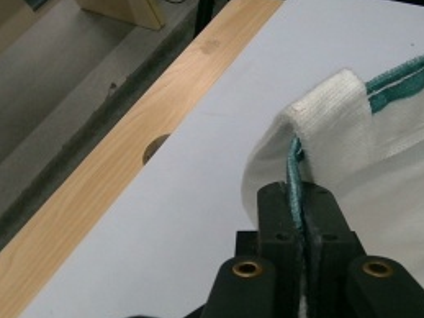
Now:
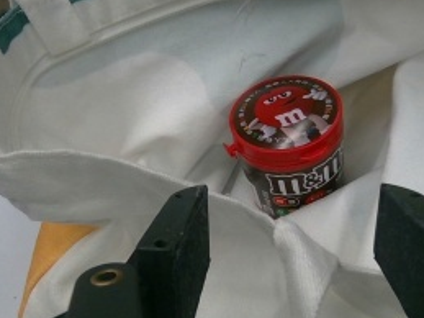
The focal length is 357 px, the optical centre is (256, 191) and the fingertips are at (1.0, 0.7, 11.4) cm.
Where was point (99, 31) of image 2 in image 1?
[388, 145]
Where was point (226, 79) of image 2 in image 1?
out of view
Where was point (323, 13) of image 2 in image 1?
out of view
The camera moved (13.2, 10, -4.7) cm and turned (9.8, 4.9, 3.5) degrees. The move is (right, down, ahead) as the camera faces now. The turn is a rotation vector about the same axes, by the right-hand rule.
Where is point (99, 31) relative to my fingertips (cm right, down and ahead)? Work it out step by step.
Match in image 1: (388, 145)
Lens distortion: small
With the camera's turn undone = (388, 145) rotated by (-9.8, -4.9, -3.5) degrees = (352, 200)
Parallax in x = 352 - 99 = 253 px
Pixels from centre = 352 - 256 = 96 px
Depth = (focal length * move right - pixels from centre * move ahead) / parallax = (357 * 13.2 - 96 * (-4.7)) / 253 = (4712.4 - (-451.2)) / 253 = 5163.6 / 253 = 20.4 cm
Right of the camera = (x - centre x) * depth / focal length = (99 - 256) * 20.4 / 357 = -9.0 cm
Down from the camera = (y - centre y) * depth / focal length = (31 - 191) * 20.4 / 357 = -9.1 cm
From the fingertips = (right, down, depth) - fingertips = (-9.0, -9.1, 20.4) - (1.0, 0.7, 11.4) = (-10.0, -9.8, 9.0) cm
Would closing now pinch that exact spot? no
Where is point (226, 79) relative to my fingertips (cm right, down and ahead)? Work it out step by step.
Match in image 1: out of view, so can't triangulate
Estimated depth: about 22.1 cm
Right of the camera = (x - centre x) * depth / focal length = (226 - 256) * 22.1 / 357 = -1.9 cm
Down from the camera = (y - centre y) * depth / focal length = (79 - 191) * 22.1 / 357 = -6.9 cm
From the fingertips = (right, down, depth) - fingertips = (-1.9, -6.9, 22.1) - (1.0, 0.7, 11.4) = (-2.9, -7.6, 10.7) cm
Would closing now pinch that exact spot? no
